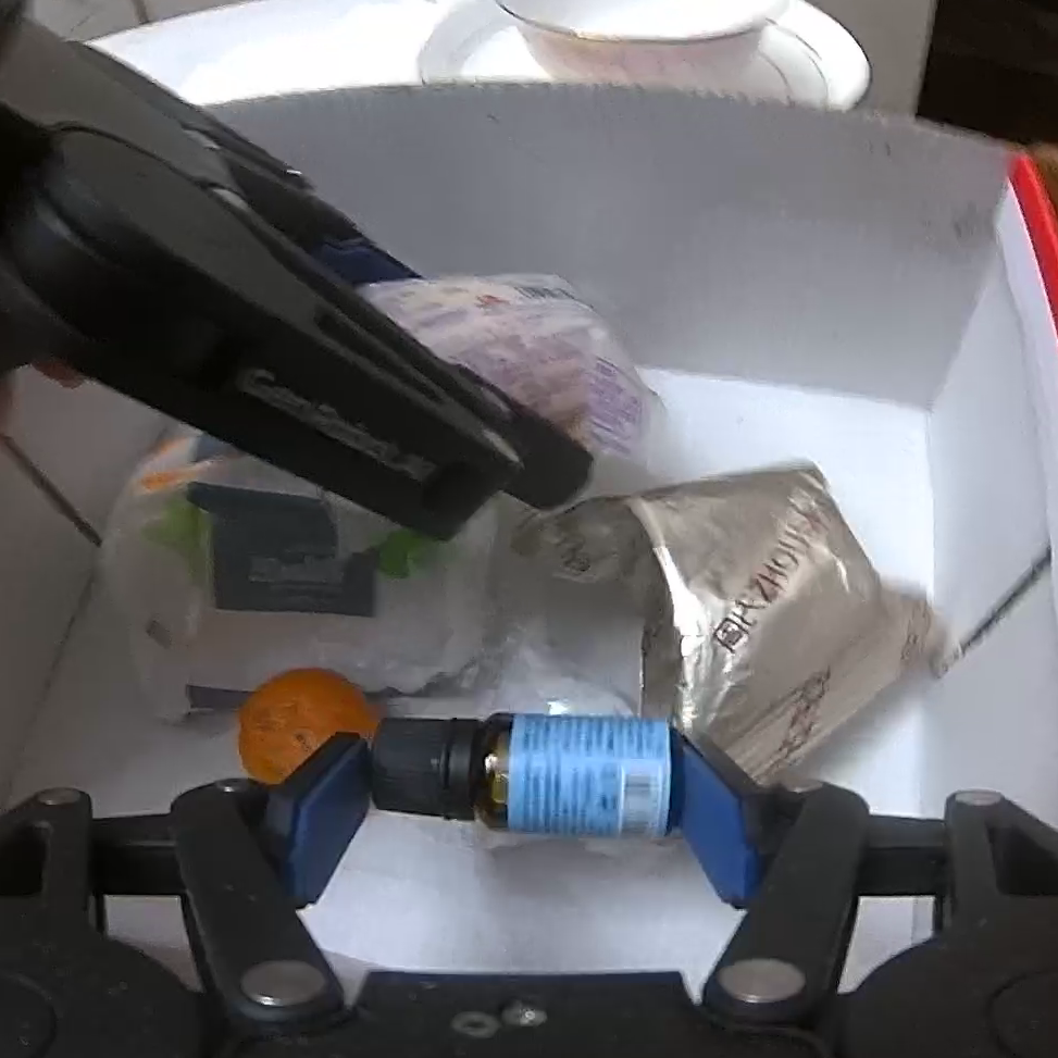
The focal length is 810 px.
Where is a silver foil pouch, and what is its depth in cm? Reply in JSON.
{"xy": [775, 630], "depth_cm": 17.3}
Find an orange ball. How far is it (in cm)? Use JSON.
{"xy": [305, 708], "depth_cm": 19.4}
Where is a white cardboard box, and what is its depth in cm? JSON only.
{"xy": [860, 296], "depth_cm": 21.7}
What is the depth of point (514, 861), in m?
0.20
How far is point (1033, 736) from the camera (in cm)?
13.2
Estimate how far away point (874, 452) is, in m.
0.24
